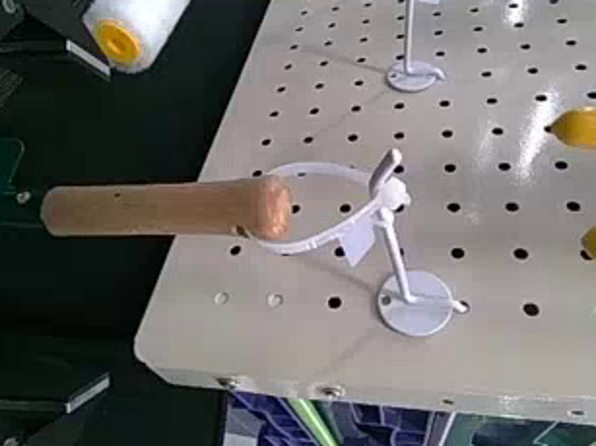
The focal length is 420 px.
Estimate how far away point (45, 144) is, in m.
0.364
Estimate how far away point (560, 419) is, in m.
0.173
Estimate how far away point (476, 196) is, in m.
0.223
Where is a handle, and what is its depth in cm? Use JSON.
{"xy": [241, 206], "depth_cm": 12.5}
